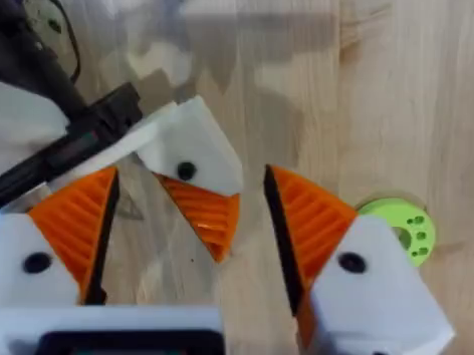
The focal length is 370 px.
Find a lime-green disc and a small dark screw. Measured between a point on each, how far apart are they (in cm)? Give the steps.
Lime-green disc: pixel (410, 221), depth ≈ 37.8 cm
Small dark screw: pixel (37, 263), depth ≈ 12.6 cm
Gap in the image plane ≈ 28.0 cm
Depth gap = 37.8 − 12.6 = 25.2 cm
Distance = √(gap in the image plane² + depth gap²) = √(28.0² + 25.2²) = 37.7 cm
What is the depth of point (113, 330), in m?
0.098
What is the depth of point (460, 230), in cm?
39.6
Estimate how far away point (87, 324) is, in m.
0.100
